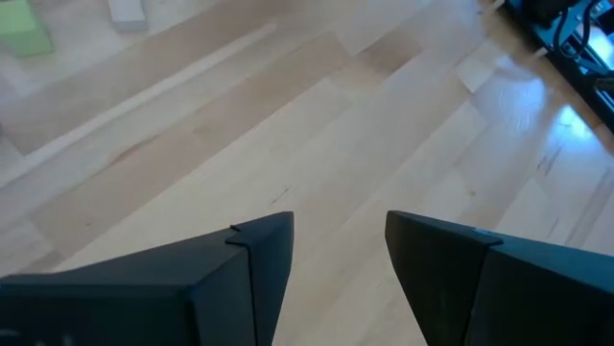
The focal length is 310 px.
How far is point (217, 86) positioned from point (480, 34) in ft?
1.351

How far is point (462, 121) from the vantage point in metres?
0.424

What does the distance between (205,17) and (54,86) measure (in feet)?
0.545

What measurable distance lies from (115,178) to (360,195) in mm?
244

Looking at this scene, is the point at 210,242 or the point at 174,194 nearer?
the point at 210,242

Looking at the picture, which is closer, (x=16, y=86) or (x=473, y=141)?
(x=16, y=86)

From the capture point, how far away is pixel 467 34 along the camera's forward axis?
471 millimetres

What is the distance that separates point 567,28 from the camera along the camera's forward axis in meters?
0.500

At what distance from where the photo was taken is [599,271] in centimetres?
5.0

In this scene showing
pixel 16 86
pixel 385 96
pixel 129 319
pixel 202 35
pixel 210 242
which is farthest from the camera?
pixel 385 96

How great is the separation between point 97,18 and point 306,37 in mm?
224

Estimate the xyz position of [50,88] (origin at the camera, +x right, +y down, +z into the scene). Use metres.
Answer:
(-0.238, -0.080, 0.283)

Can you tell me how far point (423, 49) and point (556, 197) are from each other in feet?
0.937

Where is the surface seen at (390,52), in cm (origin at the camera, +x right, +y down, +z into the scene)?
(11.0, -16.7, 41.7)

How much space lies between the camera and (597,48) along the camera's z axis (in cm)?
51.1

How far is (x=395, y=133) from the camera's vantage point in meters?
0.386

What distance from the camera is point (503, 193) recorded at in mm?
414

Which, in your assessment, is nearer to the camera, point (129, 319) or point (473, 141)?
point (129, 319)

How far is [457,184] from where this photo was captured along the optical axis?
0.394m

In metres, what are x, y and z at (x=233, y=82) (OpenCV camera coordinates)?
(-0.083, -0.102, 0.339)

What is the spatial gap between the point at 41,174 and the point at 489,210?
1.589 feet

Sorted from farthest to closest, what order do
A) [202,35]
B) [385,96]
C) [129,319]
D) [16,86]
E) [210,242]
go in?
[385,96], [202,35], [16,86], [210,242], [129,319]

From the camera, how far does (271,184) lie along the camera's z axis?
1.056 ft
